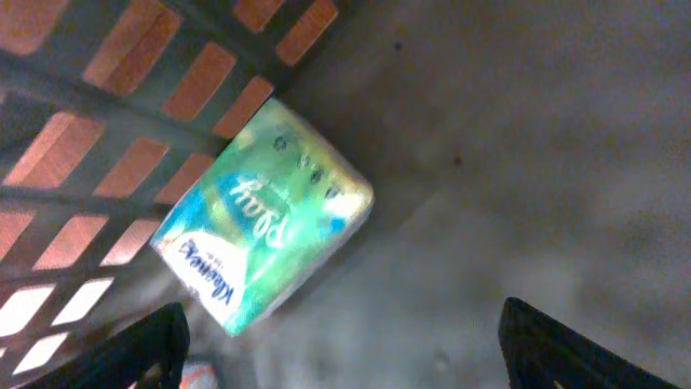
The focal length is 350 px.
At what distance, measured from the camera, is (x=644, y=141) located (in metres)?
0.116

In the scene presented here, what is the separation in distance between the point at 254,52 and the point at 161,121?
3.7 centimetres

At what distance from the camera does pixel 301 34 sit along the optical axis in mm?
123

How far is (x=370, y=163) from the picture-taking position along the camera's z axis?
0.139 m

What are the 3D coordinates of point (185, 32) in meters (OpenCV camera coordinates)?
(-0.043, -0.044, 0.093)

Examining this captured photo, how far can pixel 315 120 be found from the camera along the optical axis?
0.143 m

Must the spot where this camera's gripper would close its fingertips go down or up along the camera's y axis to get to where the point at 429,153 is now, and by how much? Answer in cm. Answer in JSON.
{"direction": "up", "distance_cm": 4.9}

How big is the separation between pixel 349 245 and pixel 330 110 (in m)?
0.055

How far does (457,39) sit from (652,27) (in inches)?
2.46

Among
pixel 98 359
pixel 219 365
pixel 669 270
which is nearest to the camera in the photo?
pixel 98 359

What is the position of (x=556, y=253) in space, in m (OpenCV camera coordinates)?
(0.073, 0.020, 0.122)

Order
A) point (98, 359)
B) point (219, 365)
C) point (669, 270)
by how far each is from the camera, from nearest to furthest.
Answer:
1. point (98, 359)
2. point (669, 270)
3. point (219, 365)

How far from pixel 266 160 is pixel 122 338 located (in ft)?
0.227

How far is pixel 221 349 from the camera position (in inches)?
6.17

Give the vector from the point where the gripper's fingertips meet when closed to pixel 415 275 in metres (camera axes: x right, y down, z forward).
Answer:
(0.027, -0.003, 0.039)

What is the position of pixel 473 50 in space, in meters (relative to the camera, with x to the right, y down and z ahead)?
(0.047, -0.054, 0.130)

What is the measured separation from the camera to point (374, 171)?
0.138 metres

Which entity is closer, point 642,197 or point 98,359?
point 98,359

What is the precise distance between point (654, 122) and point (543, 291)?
0.067 m

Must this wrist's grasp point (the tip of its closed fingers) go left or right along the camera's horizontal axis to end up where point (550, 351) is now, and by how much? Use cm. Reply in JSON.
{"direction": "right", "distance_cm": 4.2}

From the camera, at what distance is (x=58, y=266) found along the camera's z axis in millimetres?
123

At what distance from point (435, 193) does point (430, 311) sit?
0.146 ft

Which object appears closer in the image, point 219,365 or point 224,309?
point 224,309

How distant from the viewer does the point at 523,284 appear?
0.124m

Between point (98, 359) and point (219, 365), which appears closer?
point (98, 359)

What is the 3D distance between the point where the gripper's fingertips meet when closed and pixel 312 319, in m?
0.054

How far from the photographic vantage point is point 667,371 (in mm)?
113
